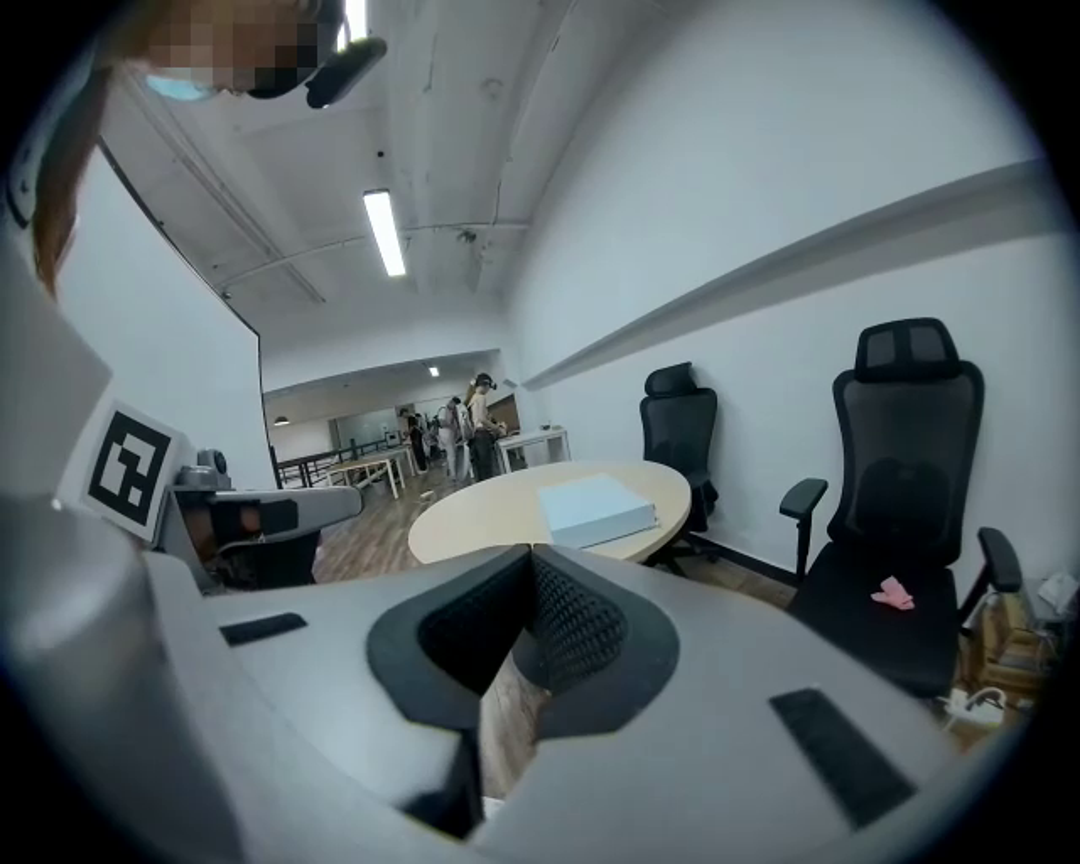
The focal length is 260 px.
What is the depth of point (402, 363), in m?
3.472
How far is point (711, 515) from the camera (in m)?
1.262
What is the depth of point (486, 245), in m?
2.472
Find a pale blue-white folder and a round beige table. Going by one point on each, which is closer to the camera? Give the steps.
Pale blue-white folder: at (594, 508), depth: about 58.4 cm
Round beige table: at (491, 518), depth: about 78.6 cm
Compare the depths: 58.4 < 78.6
Closer to the camera: pale blue-white folder
